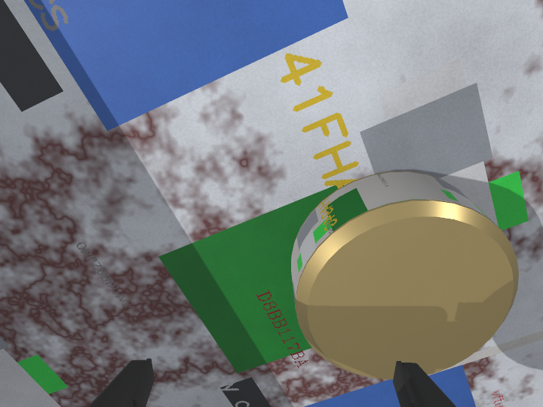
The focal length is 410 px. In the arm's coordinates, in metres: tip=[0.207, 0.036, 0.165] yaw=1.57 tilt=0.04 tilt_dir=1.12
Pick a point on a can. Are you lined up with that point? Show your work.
Can: at (400, 275)
Where the gripper would land: (269, 246)
Gap right in the picture ~ 0.046 m
Gap up in the picture ~ 0.008 m (as if seen from straight overhead; perspective puts the point's pixel below the landing spot)
Picture right, in the arm's axes = (cos(yaw), sin(yaw)) = (cos(1.57), sin(1.57)) = (0.001, 1.000)
Picture up, in the arm's axes = (-sin(yaw), cos(yaw)) = (-1.000, 0.001)
Move = gap right * picture right + gap up * picture up = 0.046 * (0.001, 1.000) + 0.008 * (-1.000, 0.001) = (-0.008, 0.046) m
Goal = tip + move = (0.207, 0.036) + (-0.008, 0.046) = (0.199, 0.082) m
Length of the move = sqrt((-0.008)**2 + 0.046**2) = 0.047 m
Lined up (within 0.02 m)? 0.047 >= 0.02, so no
